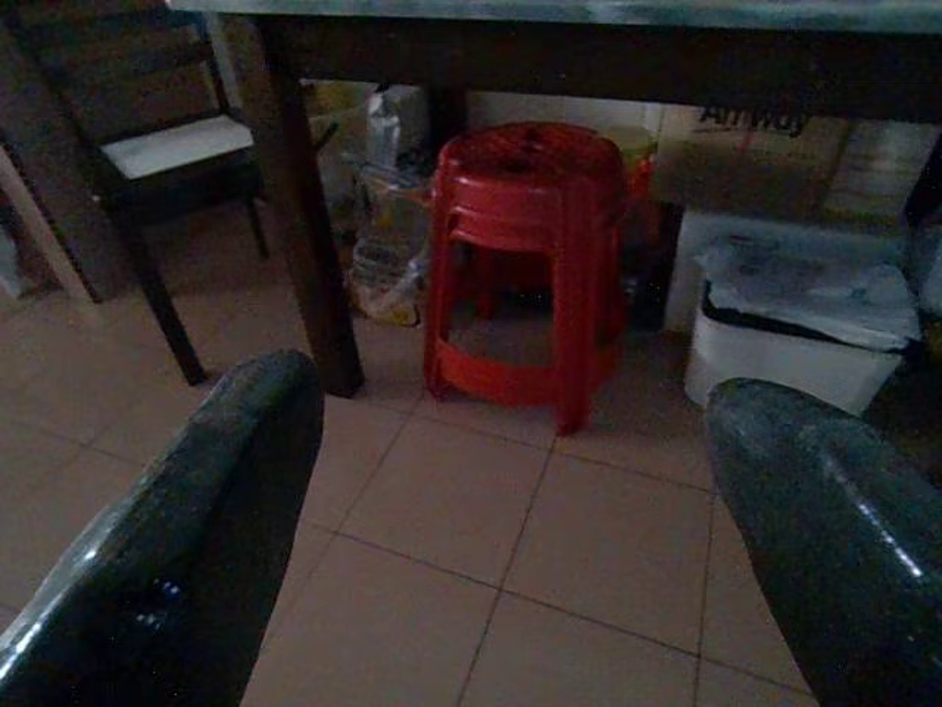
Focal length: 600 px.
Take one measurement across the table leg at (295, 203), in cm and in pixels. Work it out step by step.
Physical size ≈ 7.9 cm
Edge pixels: (272, 209), (322, 197)
Size in the image = √((322 - 272)² + (209 - 197)²) = 51 px
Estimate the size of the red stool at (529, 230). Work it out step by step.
Physical size ≈ 47.3 cm
Edge pixels: (520, 404), (536, 124)
Size in the image = √((536 - 520)² + (404 - 124)²) = 280 px
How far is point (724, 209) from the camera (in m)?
1.11
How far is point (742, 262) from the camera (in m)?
1.02
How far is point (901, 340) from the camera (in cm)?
88.7
